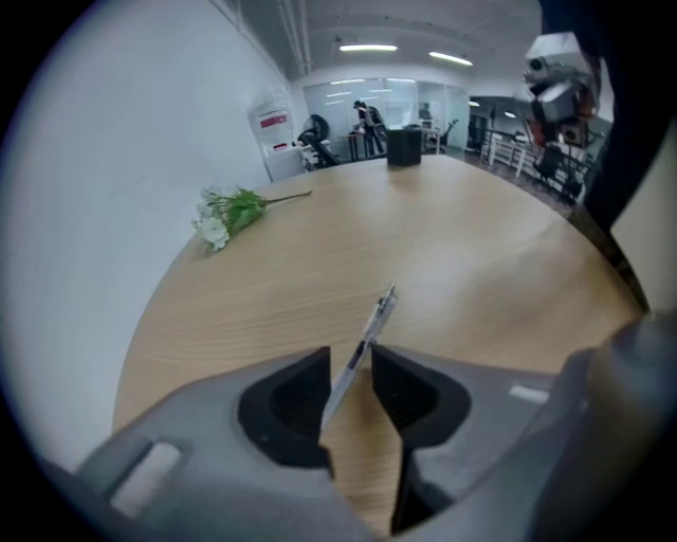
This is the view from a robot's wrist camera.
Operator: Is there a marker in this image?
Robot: Yes
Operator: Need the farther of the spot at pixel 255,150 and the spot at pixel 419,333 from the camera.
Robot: spot at pixel 255,150
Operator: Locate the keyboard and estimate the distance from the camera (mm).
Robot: Not in frame
